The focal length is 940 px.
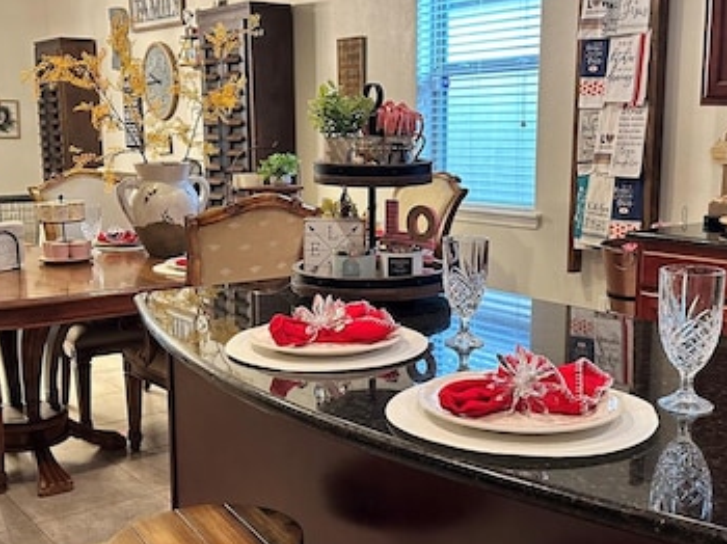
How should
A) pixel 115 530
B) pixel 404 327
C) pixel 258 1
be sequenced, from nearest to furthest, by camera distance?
pixel 404 327 < pixel 115 530 < pixel 258 1

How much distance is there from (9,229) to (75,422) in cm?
83

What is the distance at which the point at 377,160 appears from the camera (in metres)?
2.07

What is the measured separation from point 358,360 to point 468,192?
3449 mm

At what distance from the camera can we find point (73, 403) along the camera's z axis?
4.61 meters

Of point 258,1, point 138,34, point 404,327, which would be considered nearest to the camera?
point 404,327

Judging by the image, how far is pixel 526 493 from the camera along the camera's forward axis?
1043 mm

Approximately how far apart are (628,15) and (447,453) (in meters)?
3.29

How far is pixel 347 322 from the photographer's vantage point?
166cm

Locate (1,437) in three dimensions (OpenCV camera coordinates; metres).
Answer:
(-1.28, 0.58, 3.30)

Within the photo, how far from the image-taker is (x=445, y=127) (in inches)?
203

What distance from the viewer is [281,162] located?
17.8 feet

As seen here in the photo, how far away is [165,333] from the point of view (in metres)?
1.84

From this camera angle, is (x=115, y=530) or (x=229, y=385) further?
(x=115, y=530)

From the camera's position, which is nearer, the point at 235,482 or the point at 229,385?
the point at 229,385

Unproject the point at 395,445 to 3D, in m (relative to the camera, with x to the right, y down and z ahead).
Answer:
(0.04, 0.22, 1.18)

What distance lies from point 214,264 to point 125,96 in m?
0.73

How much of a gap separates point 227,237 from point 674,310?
2.21m

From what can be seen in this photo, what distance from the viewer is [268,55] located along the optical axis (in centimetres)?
596

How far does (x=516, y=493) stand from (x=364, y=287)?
1066mm

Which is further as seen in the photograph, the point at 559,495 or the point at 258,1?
the point at 258,1

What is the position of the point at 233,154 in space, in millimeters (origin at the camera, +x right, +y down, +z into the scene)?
(-855, -772, 6212)

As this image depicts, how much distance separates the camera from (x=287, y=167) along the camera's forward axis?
17.9 feet
